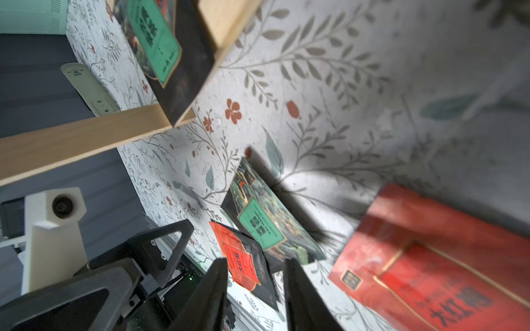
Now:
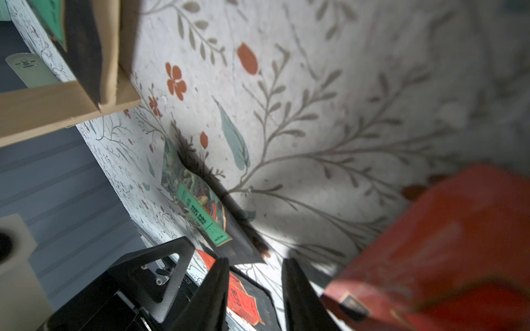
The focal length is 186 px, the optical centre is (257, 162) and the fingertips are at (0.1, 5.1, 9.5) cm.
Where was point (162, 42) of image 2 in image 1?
[228, 86]
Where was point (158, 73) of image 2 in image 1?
[218, 103]
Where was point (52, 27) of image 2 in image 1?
[157, 73]
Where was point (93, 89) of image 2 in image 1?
[176, 114]
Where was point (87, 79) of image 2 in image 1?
[174, 107]
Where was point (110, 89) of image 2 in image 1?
[184, 113]
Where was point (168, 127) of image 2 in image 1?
[216, 140]
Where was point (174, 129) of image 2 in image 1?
[222, 142]
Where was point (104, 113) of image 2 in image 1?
[173, 127]
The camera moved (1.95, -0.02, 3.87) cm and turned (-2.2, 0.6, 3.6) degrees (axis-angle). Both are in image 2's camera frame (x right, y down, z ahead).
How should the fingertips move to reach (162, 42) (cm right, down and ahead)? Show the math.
Same point in image 1: (228, 86)
Lens distortion: small
With the camera's turn undone = (228, 86) rotated by (2.2, -0.6, -3.6) degrees = (220, 79)
Disparity in x = 220 - 162 = 58 px
Pixels from centre = 220 - 257 = -37 px
Depth = (focal length × move right - pixels from centre × move ahead) / disparity = (186 × 1.95 - (-37) × 3.87) / 58 = (362.7 - (-143.19)) / 58 = 505.89 / 58 = 8.7 cm
Right of the camera ≈ -4.4 cm
Down from the camera ≈ -5.2 cm
Offset = (right, down, depth) - fingertips = (-4.4, -5.2, 8.7) - (0.1, 5.1, 9.5) = (-4.5, -10.3, -0.8) cm
Between the fingers? no
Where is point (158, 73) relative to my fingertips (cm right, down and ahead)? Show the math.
Same point in image 1: (218, 103)
Lens distortion: small
With the camera's turn undone = (218, 103) rotated by (2.2, -0.6, -3.6) degrees = (212, 98)
Disparity in x = 212 - 158 = 54 px
Pixels from centre = 212 - 257 = -45 px
Depth = (focal length × move right - pixels from centre × move ahead) / disparity = (186 × 1.95 - (-45) × 3.87) / 54 = (362.7 - (-174.15)) / 54 = 536.85 / 54 = 9.9 cm
Right of the camera ≈ -5.3 cm
Down from the camera ≈ -4.4 cm
Offset = (right, down, depth) - fingertips = (-5.3, -4.4, 9.9) - (0.1, 5.1, 9.5) = (-5.4, -9.5, 0.4) cm
Between the fingers? no
